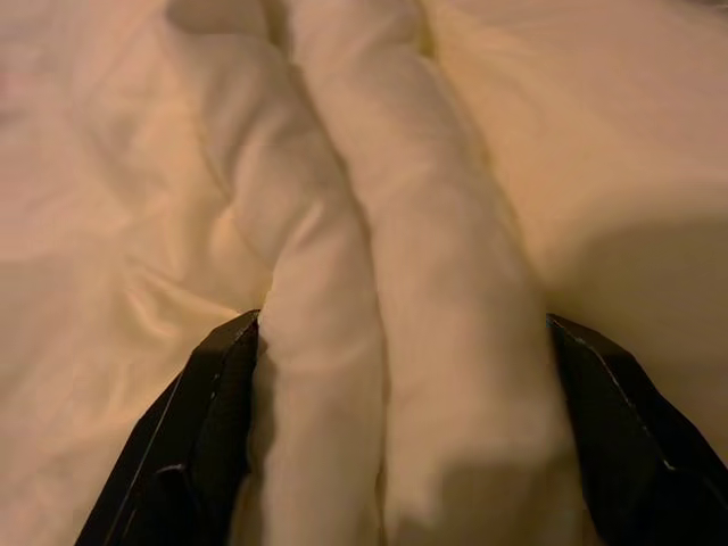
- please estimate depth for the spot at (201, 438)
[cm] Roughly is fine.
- That's 7 centimetres.
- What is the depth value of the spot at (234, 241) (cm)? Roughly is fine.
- Its depth is about 11 centimetres.
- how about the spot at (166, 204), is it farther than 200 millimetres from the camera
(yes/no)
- No
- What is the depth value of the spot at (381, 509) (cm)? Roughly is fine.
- It's roughly 8 centimetres from the lens.
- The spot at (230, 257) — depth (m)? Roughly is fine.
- Estimated at 0.11 metres.
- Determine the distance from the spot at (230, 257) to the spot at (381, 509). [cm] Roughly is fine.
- Close to 6 centimetres.
